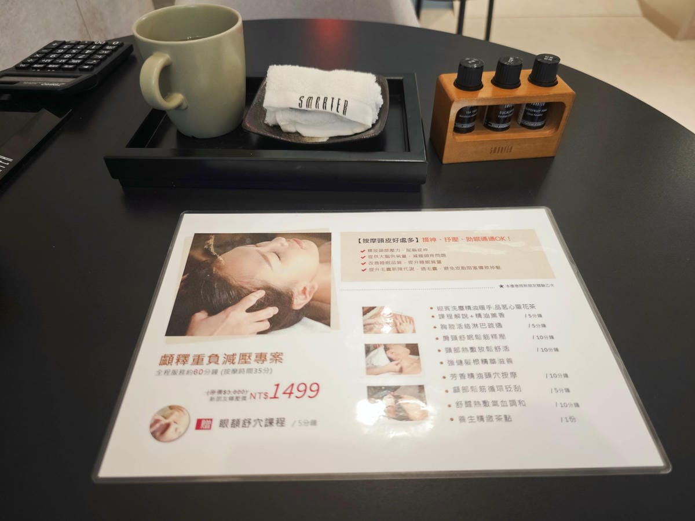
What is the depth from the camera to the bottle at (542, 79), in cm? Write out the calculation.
Edges: (550, 54), (528, 129)
Real size parallel to the image plane ≈ 7.0 cm
Apparent size = √((550 − 528)² + (129 − 54)²) = 78 px
Focal length ≈ 460 px
Depth = focal length × real size ÷ apparent size = 460 × 7.0 ÷ 78 = 41.3 cm
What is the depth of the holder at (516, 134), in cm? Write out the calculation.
Edges: (431, 118), (570, 112)
Real size parallel to the image plane ≈ 12.8 cm
Apparent size = √((570 − 431)² + (118 − 112)²) = 139 px
Depth = focal length × real size ÷ apparent size = 460 × 12.8 ÷ 139 = 42.4 cm
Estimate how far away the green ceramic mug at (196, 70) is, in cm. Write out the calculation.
Edges: (189, 5), (189, 136)
Real size parallel to the image plane ≈ 11.9 cm
Apparent size = 136 − 5 = 131 px
Depth = focal length × real size ÷ apparent size = 460 × 11.9 ÷ 131 = 41.8 cm
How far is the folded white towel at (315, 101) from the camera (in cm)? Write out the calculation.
Edges: (264, 96), (381, 107)
Real size parallel to the image plane ≈ 11.0 cm
Apparent size = √((381 − 264)² + (107 − 96)²) = 118 px
Depth = focal length × real size ÷ apparent size = 460 × 11.0 ÷ 118 = 42.9 cm
